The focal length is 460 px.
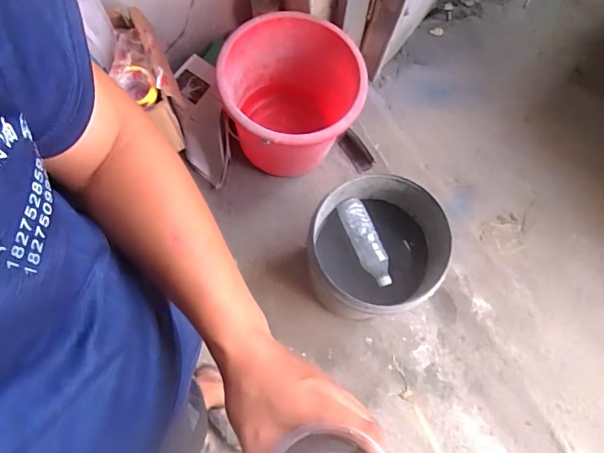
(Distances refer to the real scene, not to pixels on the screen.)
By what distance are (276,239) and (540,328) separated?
815 millimetres

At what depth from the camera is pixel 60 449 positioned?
26.7cm

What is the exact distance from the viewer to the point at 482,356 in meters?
1.307

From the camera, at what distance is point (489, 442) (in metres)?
1.252

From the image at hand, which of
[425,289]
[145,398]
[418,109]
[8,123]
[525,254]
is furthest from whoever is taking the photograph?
[418,109]

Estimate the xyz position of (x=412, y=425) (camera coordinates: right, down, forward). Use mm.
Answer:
(303, 546, 1262)

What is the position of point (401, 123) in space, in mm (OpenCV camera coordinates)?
(340, -354, 1576)

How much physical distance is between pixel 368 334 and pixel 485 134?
0.786 metres

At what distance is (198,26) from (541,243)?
1273mm

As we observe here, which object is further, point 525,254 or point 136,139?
point 525,254

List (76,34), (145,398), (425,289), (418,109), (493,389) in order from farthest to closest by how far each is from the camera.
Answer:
1. (418,109)
2. (493,389)
3. (425,289)
4. (145,398)
5. (76,34)

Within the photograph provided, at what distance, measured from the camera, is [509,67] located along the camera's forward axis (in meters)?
1.599

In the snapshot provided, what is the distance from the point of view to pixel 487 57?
5.372 ft

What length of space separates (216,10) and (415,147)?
2.545 feet

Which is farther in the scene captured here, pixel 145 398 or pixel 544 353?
pixel 544 353

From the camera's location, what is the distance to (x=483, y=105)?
1.555 meters

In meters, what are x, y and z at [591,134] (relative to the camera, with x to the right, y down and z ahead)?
(1.078, -0.343, 1.716)

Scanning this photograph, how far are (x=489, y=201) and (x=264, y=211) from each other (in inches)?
29.45

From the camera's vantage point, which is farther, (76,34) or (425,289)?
(425,289)

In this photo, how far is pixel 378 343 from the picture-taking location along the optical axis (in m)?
1.313

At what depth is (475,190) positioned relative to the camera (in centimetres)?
154.9

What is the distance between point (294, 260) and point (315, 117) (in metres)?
0.441

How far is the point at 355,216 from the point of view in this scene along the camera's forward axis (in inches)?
43.87
